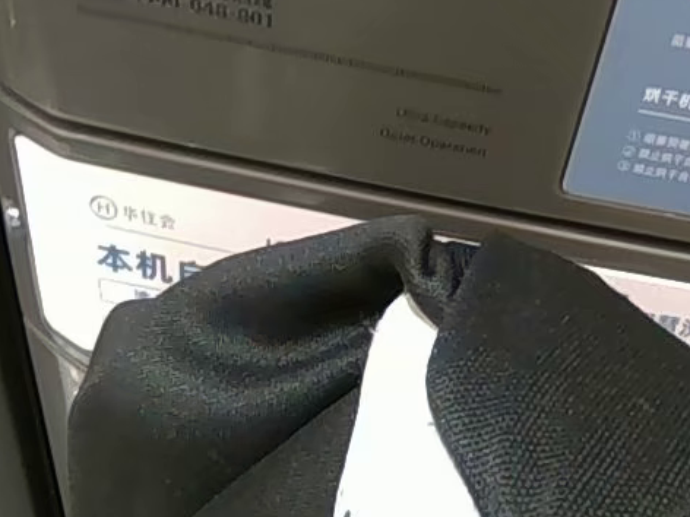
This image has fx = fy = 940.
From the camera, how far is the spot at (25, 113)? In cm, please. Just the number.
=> 36.3
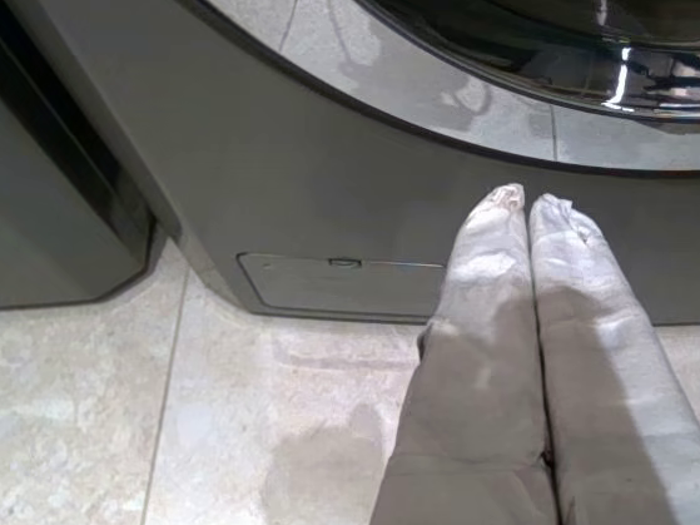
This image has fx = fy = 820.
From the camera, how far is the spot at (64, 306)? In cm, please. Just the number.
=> 77.3
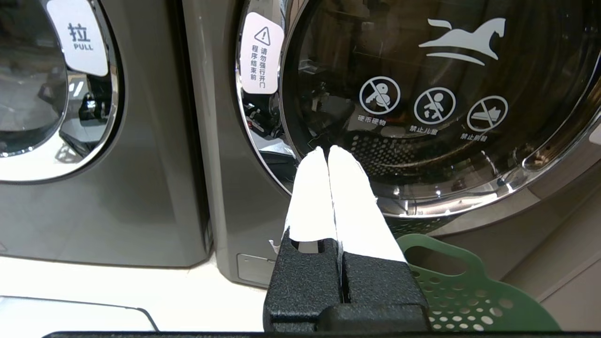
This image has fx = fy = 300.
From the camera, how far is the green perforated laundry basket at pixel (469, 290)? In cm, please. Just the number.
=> 54.0
